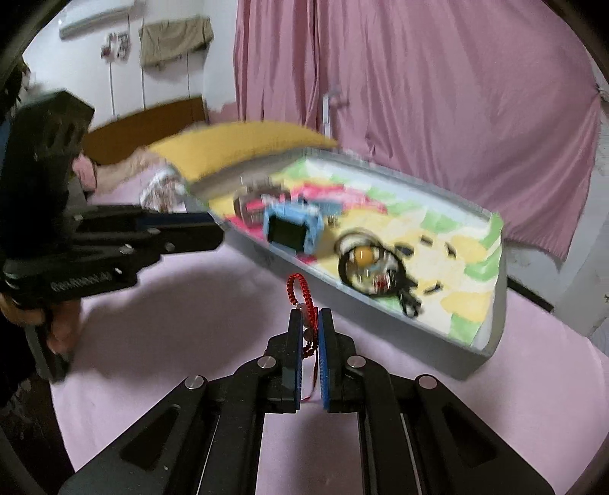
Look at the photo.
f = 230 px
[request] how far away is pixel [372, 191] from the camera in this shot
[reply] 33.9 cm
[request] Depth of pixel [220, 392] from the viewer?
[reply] 6.6 cm
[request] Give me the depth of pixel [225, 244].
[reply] 23.7 cm
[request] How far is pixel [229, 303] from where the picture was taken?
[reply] 17.9 cm
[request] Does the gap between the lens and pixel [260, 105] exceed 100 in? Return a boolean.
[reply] false
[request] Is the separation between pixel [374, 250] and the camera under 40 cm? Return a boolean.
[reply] true
